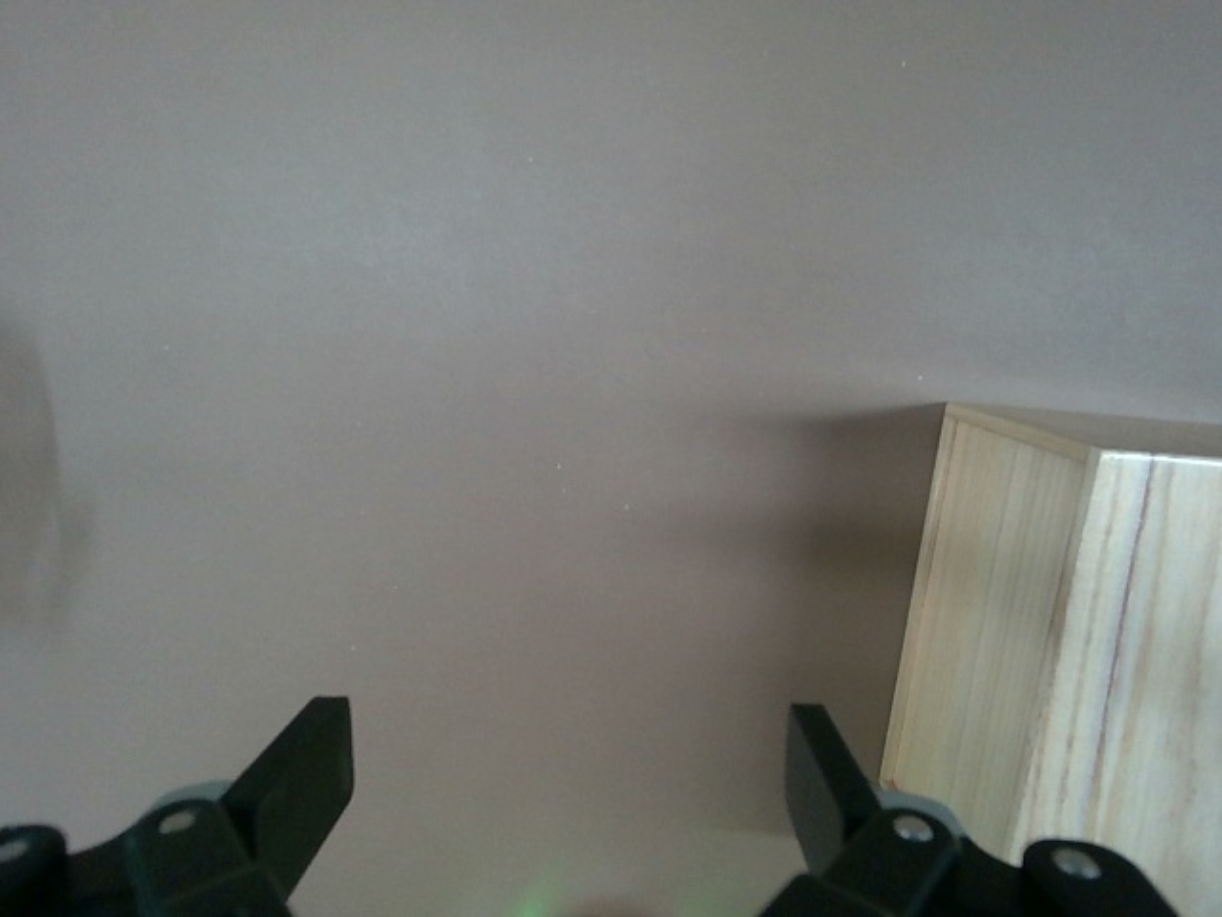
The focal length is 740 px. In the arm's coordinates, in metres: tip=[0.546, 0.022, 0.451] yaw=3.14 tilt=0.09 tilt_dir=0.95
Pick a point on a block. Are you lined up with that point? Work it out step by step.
Block: pixel (1058, 705)
Going straight down, the gripper lands at: (632, 453)
Gap right in the image ≈ 0.251 m
Gap up in the image ≈ -0.122 m
Image right, in the arm's axes = (cos(yaw), sin(yaw)) = (cos(3.14), sin(3.14)) = (-1.000, 0.002)
Image up, in the arm's axes = (-sin(yaw), cos(yaw)) = (-0.002, -1.000)
Move = gap right × image right + gap up × image up = 0.251 × (-1.000, 0.002) + (-0.122) × (-0.002, -1.000) = (-0.251, 0.123) m
Goal = tip + move = (0.546, 0.022) + (-0.251, 0.123) = (0.295, 0.145) m
Length of the move = √((-0.251)² + 0.123²) = 0.280 m
Lined up (within 0.02 m)? 0.280 ≥ 0.02, so no
